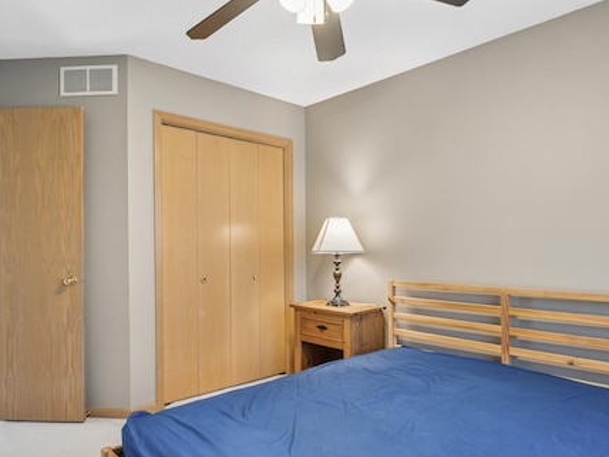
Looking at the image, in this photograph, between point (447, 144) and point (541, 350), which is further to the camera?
point (447, 144)

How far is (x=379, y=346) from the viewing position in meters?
3.43

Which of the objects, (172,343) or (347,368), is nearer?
(347,368)

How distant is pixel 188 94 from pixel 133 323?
178 cm

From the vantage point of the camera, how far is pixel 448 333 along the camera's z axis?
306cm

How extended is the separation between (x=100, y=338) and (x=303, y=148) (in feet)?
8.02

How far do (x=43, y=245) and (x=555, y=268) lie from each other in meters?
3.26

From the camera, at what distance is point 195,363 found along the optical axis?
3.30m

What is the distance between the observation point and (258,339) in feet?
12.3

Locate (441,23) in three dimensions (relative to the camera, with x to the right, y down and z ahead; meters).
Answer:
(0.81, -1.22, 2.69)

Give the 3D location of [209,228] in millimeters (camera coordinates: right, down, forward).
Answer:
(-780, 3, 3447)

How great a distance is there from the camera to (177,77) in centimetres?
324

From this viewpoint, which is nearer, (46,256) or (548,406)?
(548,406)

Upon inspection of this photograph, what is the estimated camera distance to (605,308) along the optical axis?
245 cm

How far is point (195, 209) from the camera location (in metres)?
3.37

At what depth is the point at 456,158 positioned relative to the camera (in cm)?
310

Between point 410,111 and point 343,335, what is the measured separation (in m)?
1.76

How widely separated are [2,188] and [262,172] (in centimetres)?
200

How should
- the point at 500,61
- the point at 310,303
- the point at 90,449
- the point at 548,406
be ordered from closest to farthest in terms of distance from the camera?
the point at 548,406
the point at 90,449
the point at 500,61
the point at 310,303

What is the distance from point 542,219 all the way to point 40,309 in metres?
3.28

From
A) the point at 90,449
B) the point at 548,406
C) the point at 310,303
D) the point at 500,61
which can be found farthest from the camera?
the point at 310,303

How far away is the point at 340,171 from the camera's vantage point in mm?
3838

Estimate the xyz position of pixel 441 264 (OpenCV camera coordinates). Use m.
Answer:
(0.97, 0.26, 3.14)
